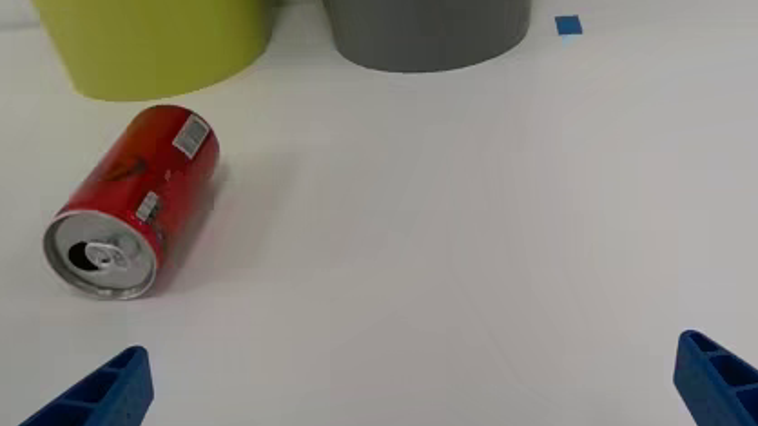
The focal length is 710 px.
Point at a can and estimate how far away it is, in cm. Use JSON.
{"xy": [126, 222], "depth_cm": 31.3}
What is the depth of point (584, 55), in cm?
51.3
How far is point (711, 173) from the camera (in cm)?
37.7
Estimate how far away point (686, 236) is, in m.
0.336
